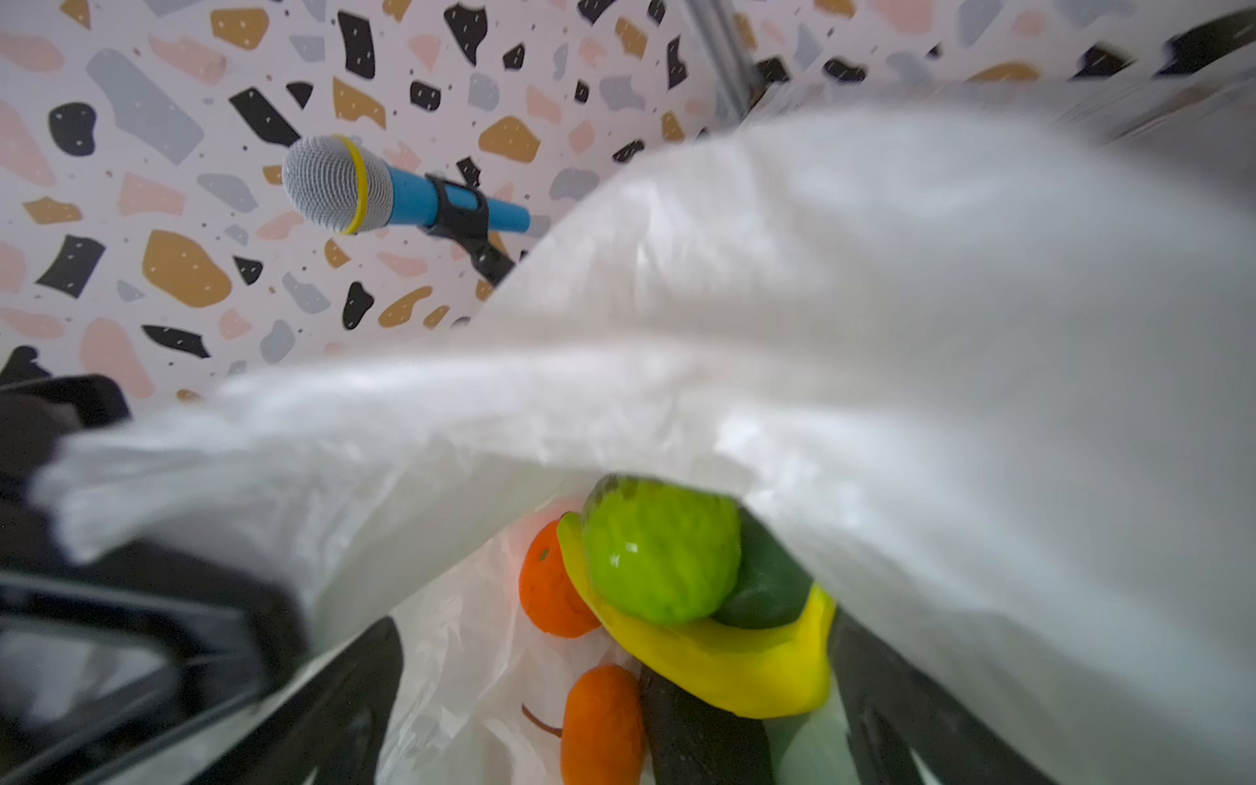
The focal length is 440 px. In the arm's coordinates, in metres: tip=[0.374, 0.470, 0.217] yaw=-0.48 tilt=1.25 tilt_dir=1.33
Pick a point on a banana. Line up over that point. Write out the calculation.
Banana: at (741, 666)
Going straight down, the gripper lands at: (803, 703)
Error right in the image: about -0.020 m
Error up in the image: about 0.012 m
Image right, in the arm's axes = (cos(yaw), sin(yaw)) = (cos(-0.48), sin(-0.48)) = (0.887, -0.462)
Image up, in the arm's axes = (-sin(yaw), cos(yaw)) = (0.462, 0.887)
Move = error right * image right + error up * image up = -0.020 * (0.887, -0.462) + 0.012 * (0.462, 0.887) = (-0.012, 0.020) m
New position = tip + move = (0.374, 0.470) + (-0.012, 0.020) = (0.362, 0.490) m
Length of the move = sqrt((-0.012)^2 + 0.020^2) = 0.023 m
Lined up before the move (within 0.02 m)? 0.023 >= 0.02, so no
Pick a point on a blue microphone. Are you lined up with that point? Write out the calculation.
Blue microphone: at (354, 184)
Going straight down, the gripper lands at: (803, 703)
Error right in the image: about -0.127 m
Error up in the image: about 0.222 m
Image right, in the arm's axes = (cos(yaw), sin(yaw)) = (cos(-0.48), sin(-0.48)) = (0.887, -0.462)
Image up, in the arm's axes = (-sin(yaw), cos(yaw)) = (0.462, 0.887)
Move = error right * image right + error up * image up = -0.127 * (0.887, -0.462) + 0.222 * (0.462, 0.887) = (-0.010, 0.256) m
New position = tip + move = (0.374, 0.470) + (-0.010, 0.256) = (0.364, 0.726) m
Length of the move = sqrt((-0.010)^2 + 0.256^2) = 0.256 m
Lined up (within 0.02 m)? 0.256 >= 0.02, so no
